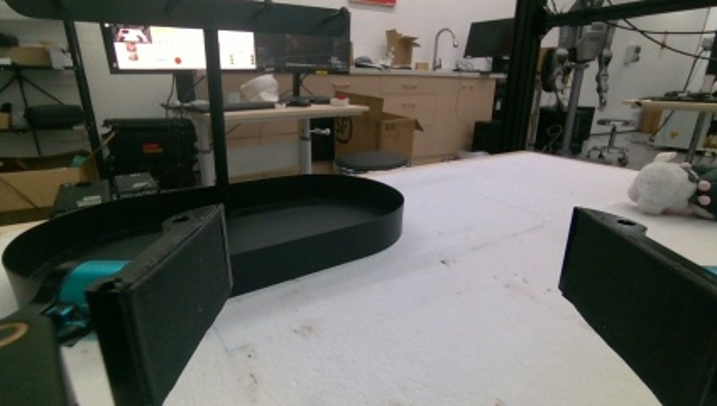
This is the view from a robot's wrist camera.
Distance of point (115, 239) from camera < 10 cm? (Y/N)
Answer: N.
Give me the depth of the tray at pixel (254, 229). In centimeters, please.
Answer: From where the picture was taken, the tray at pixel (254, 229) is about 34.1 cm away.
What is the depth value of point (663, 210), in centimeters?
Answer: The depth of point (663, 210) is 40.3 cm.
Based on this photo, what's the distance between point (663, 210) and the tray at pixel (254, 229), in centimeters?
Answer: The 3D distance between point (663, 210) and the tray at pixel (254, 229) comes to 43.9 cm.
